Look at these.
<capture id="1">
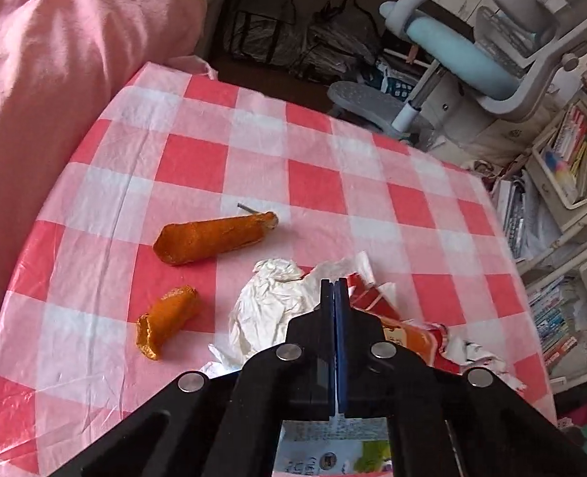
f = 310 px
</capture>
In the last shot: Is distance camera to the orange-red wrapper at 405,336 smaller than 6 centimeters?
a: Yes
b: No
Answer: b
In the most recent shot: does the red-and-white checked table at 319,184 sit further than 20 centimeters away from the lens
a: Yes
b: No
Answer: a
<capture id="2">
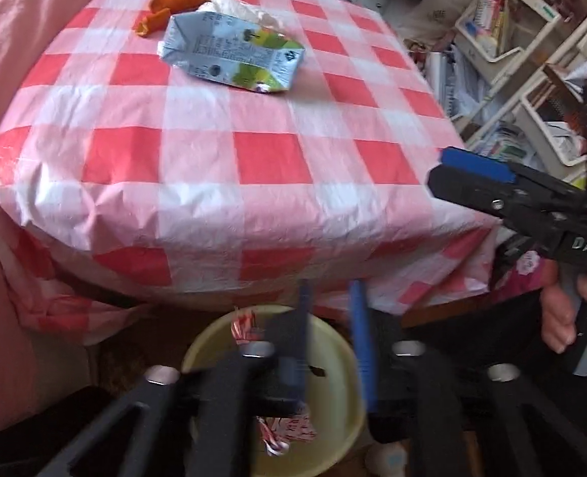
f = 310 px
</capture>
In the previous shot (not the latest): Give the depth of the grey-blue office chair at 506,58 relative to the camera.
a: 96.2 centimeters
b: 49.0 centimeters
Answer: b
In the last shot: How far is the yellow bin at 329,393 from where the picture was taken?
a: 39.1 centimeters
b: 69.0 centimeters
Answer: a
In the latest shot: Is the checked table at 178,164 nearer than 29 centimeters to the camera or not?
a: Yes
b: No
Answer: a
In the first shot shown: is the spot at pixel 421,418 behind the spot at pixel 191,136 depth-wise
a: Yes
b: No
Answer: b
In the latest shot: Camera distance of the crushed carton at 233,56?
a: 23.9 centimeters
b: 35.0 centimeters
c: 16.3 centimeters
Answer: a
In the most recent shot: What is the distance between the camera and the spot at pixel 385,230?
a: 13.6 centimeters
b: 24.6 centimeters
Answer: b
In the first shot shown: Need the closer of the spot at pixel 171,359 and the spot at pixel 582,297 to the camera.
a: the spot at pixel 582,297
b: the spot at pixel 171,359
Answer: b
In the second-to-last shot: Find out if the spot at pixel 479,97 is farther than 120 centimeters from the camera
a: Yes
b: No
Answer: b
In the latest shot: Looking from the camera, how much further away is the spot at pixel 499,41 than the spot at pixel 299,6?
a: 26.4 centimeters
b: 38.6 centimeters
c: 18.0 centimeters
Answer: a
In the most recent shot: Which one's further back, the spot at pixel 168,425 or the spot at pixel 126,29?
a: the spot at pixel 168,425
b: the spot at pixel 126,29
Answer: b
